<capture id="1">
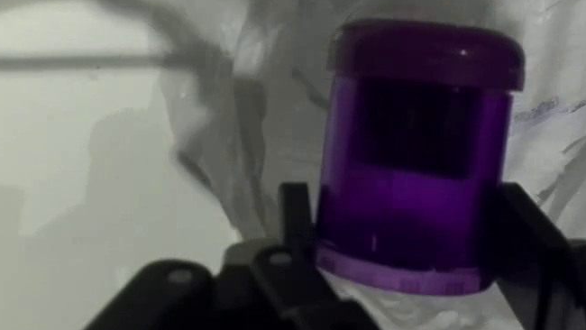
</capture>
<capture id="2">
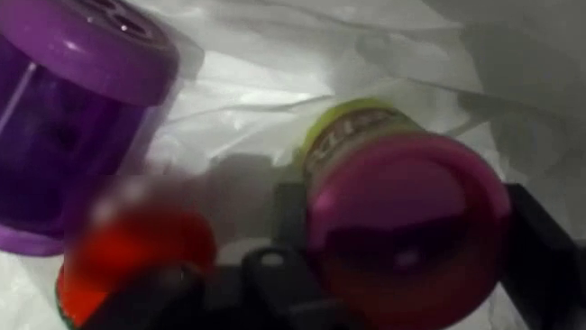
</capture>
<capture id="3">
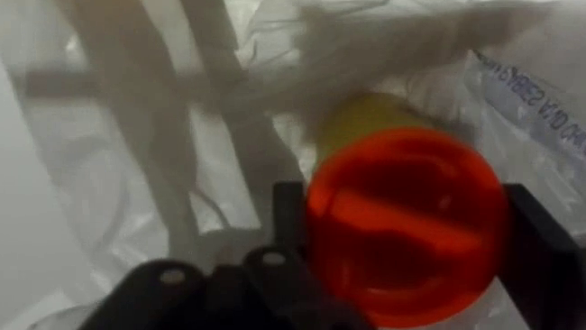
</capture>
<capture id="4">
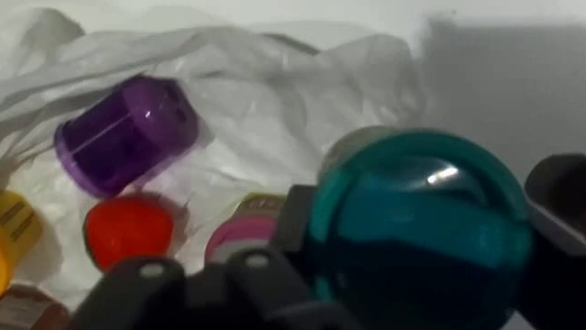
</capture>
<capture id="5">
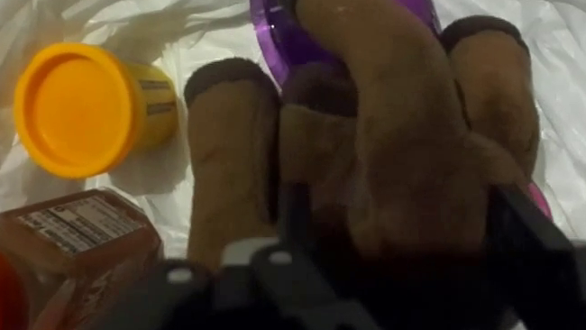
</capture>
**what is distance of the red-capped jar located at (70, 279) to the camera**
9.1 inches

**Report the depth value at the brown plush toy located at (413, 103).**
6.7 inches

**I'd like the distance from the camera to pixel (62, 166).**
9.6 inches

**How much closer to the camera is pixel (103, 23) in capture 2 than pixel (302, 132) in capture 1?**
7.2 inches

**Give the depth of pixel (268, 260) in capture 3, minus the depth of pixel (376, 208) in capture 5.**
-1.5 inches

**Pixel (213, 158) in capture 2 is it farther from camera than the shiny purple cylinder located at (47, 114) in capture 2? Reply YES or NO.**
YES

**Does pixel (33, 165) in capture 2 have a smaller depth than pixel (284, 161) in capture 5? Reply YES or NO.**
YES

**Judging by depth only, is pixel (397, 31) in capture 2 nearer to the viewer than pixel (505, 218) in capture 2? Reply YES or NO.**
NO

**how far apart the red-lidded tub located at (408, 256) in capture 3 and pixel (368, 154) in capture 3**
1.0 inches

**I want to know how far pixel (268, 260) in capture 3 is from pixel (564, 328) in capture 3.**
2.3 inches

